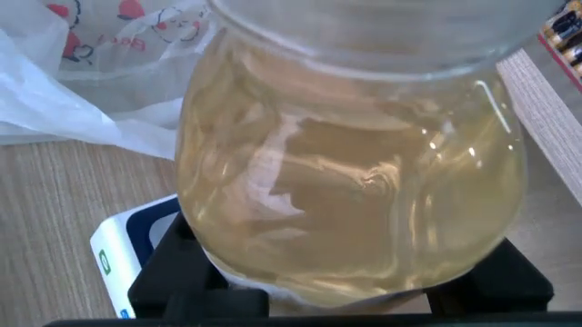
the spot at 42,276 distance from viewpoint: 8.2 in.
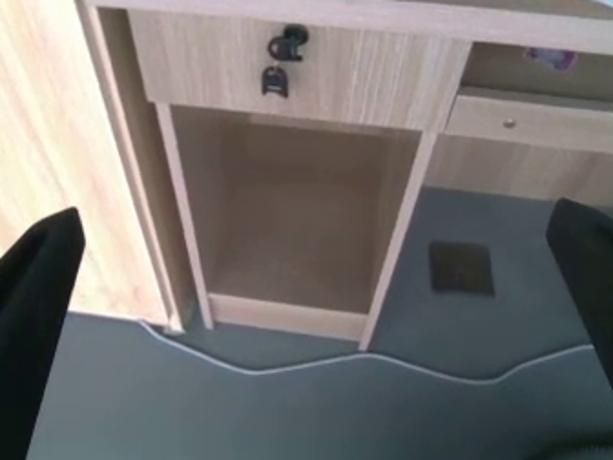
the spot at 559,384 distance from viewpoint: 43.7 in.
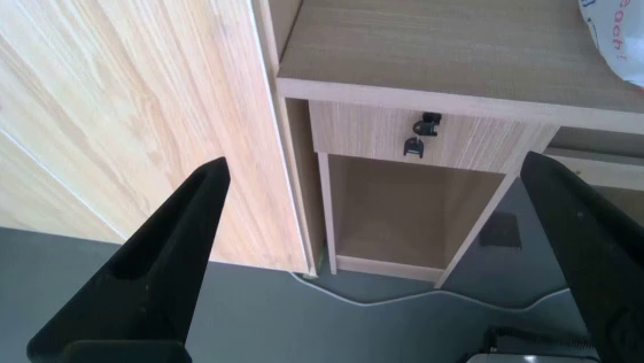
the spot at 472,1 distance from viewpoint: 19.6 in.
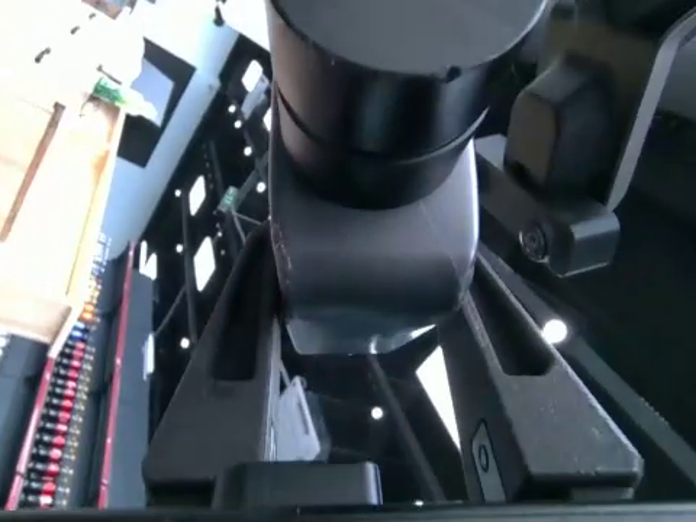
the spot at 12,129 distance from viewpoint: 31.7 in.
